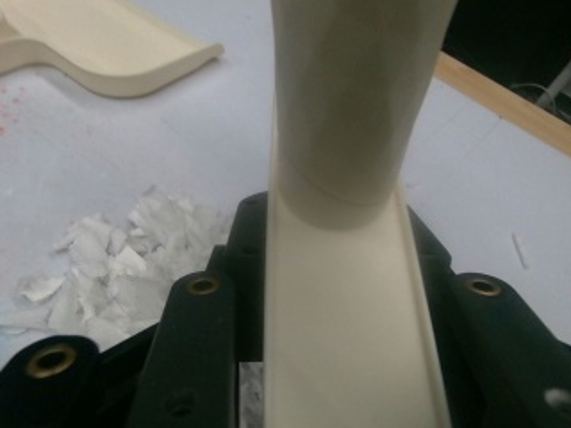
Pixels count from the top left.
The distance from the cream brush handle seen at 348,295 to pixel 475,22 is 1.741 m.
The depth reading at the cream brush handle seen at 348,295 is 0.075 m.
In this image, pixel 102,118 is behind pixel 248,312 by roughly 0.164 m.
